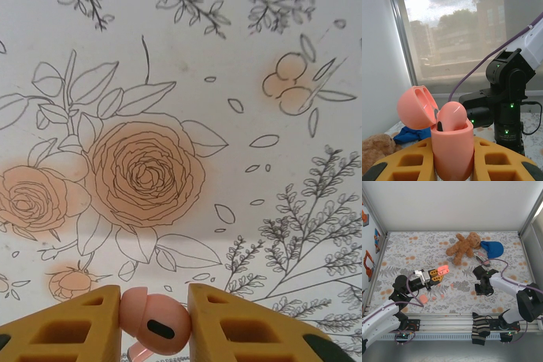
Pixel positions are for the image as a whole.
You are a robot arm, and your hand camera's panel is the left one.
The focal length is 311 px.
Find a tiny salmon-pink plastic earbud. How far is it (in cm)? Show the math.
Position in the image: (157, 320)
Edges: (153, 352), (156, 294)
Size in the image = sqrt((156 - 153)**2 + (352 - 294)**2) = 58 px
True size ~ 1.5 cm
Depth = focal length * true size / size in the image = 311 * 1.5 / 58 = 8.0 cm
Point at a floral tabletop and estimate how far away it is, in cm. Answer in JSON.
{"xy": [293, 157], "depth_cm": 9.8}
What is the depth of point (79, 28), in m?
0.085
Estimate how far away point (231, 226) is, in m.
0.110
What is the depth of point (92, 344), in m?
0.061
